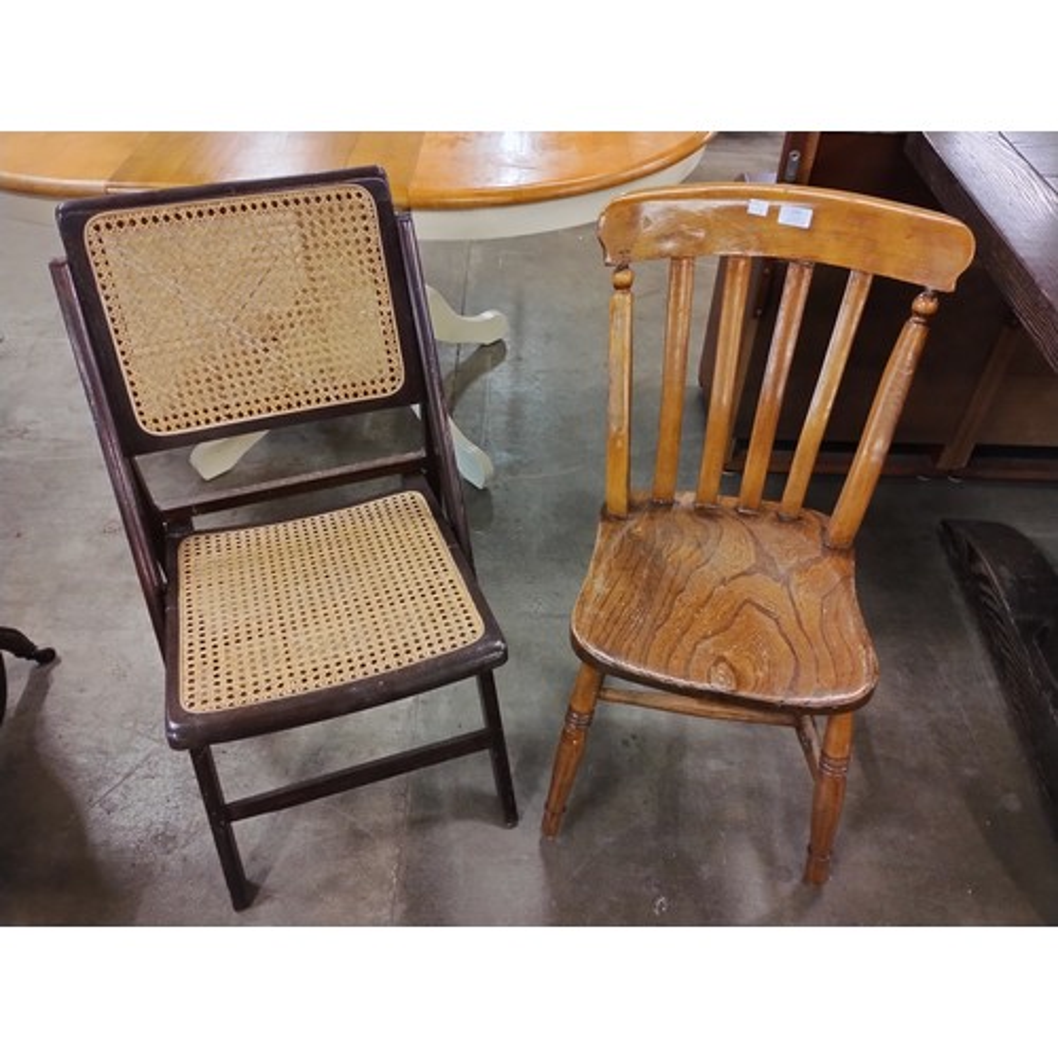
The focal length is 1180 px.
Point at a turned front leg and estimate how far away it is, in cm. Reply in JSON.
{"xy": [828, 796], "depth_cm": 159.8}
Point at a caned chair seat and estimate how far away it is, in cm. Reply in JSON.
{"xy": [314, 606], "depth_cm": 152.3}
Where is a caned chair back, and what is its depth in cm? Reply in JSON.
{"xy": [244, 307], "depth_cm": 152.4}
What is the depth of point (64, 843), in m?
1.75
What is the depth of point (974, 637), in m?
2.06
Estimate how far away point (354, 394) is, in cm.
161.0
